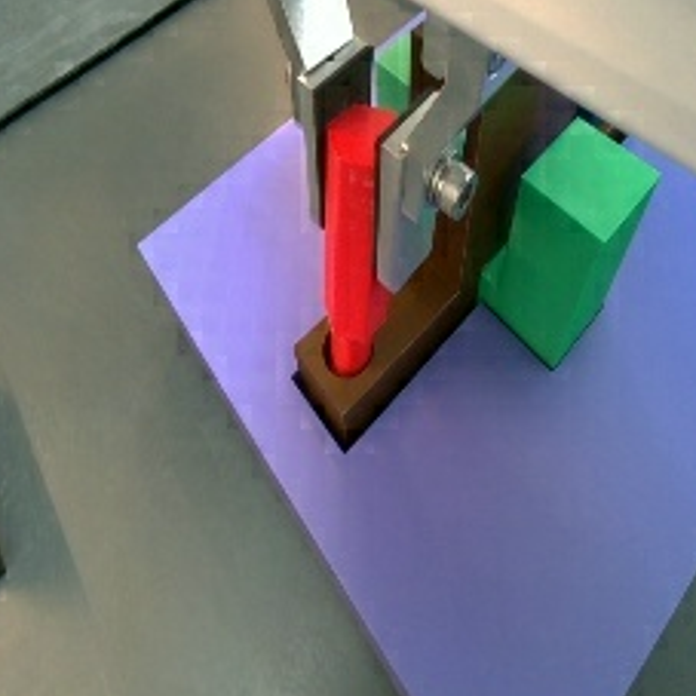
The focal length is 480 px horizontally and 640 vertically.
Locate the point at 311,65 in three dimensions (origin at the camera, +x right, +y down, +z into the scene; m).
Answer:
(-0.010, -0.056, 0.125)

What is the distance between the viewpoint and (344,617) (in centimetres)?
20.6

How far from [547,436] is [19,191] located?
366mm

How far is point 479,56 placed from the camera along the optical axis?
10.0 centimetres

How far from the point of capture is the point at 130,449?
0.25 metres

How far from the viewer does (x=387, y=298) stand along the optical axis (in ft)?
0.55

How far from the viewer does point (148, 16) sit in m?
0.40

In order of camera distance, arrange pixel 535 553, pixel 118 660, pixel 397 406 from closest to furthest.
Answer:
pixel 535 553 < pixel 397 406 < pixel 118 660

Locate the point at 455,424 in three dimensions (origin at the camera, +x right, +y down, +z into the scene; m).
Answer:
(0.040, 0.021, 0.178)

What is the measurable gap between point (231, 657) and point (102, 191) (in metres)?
0.25

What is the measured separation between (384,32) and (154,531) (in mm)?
313

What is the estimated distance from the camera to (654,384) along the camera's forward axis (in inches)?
6.99

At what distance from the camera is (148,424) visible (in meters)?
0.25

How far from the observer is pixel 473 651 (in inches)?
5.85

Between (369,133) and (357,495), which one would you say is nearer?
(369,133)

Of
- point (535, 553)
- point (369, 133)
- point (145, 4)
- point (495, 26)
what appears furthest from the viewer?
point (145, 4)

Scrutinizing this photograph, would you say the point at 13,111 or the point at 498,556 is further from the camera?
the point at 13,111

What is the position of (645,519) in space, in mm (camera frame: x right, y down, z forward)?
(98, 43, 159)

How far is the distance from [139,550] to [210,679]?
5.8 cm

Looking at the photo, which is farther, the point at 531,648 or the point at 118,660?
the point at 118,660

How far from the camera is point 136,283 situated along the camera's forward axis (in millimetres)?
292

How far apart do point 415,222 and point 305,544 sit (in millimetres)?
138

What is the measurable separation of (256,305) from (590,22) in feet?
0.54
